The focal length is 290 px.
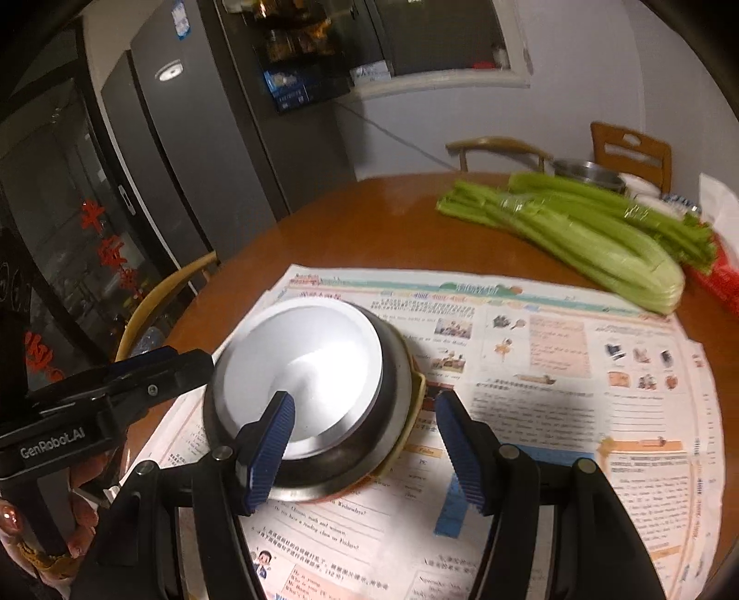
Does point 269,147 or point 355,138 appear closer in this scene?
point 269,147

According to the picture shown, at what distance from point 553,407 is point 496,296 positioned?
136 mm

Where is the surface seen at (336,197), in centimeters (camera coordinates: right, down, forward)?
(-7.3, -29.9, 62.8)

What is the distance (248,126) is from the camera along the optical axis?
27.22 inches

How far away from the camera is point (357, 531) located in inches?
6.03

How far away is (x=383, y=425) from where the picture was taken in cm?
14.7

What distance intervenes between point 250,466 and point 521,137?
1423mm

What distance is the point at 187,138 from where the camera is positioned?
71.6 centimetres

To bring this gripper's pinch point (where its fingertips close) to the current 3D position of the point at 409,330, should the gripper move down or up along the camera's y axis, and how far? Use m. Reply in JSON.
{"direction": "up", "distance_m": 0.029}

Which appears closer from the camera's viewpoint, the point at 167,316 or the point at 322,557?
the point at 322,557

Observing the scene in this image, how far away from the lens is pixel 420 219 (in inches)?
17.48

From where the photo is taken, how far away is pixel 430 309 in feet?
0.946

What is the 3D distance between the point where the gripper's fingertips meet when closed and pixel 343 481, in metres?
0.050

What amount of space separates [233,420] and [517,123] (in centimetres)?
140.8

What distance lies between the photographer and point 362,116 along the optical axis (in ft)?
3.619

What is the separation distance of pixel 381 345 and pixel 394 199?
0.463 metres

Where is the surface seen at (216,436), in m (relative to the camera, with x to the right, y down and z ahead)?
(-0.094, 0.071, 0.150)

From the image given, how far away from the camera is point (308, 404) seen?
0.560ft

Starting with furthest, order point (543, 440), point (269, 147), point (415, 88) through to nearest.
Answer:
1. point (415, 88)
2. point (269, 147)
3. point (543, 440)

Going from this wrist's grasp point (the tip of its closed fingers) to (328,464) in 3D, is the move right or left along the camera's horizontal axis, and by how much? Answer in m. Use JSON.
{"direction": "left", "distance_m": 0.021}

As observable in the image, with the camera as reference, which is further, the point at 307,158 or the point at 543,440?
the point at 307,158

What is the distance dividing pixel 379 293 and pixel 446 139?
3.824 feet

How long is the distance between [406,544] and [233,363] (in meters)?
0.168

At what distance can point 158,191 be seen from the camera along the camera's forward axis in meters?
0.977

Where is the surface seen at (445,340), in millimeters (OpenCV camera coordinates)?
(73, 17, 254)

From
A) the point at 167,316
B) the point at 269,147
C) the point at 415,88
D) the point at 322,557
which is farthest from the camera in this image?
the point at 167,316

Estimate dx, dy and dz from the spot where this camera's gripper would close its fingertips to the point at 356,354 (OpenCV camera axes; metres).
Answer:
(-0.008, -0.016, 0.050)
